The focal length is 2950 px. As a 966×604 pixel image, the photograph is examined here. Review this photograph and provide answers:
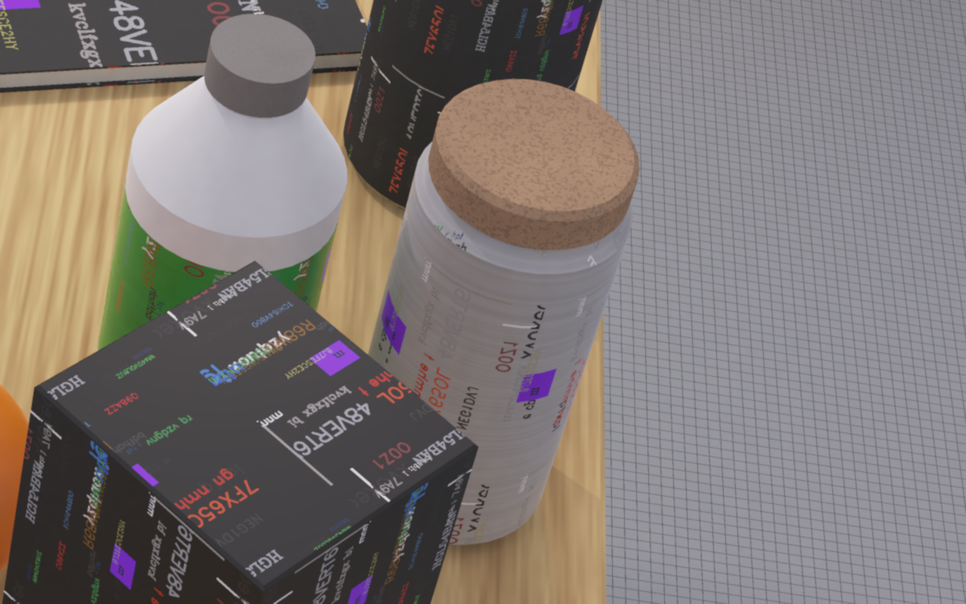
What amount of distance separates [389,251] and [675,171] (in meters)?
1.529

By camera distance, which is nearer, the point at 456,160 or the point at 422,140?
the point at 456,160

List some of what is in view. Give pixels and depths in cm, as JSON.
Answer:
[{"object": "jar", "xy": [507, 280], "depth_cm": 82.4}]

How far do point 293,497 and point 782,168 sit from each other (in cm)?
192.4

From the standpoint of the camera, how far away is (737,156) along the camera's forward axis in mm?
2542

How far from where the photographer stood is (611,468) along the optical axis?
2248mm

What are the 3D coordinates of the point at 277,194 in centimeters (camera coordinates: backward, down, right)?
(-84.3, -3.1, -5.9)

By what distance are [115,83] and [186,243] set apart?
0.637 feet

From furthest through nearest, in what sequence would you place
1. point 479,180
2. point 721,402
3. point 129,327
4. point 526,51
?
point 721,402, point 526,51, point 129,327, point 479,180

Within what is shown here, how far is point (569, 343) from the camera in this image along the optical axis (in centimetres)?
85.2

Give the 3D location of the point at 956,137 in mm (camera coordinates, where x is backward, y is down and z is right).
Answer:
(-2624, -146, 421)

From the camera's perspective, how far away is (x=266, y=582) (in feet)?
2.068

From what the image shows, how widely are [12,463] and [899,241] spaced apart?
69.13 inches

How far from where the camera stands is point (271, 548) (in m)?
0.637

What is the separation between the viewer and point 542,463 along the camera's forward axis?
89.4 cm

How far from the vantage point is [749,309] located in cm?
240.7

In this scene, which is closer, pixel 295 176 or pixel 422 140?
pixel 295 176

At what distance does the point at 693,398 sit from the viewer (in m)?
2.320
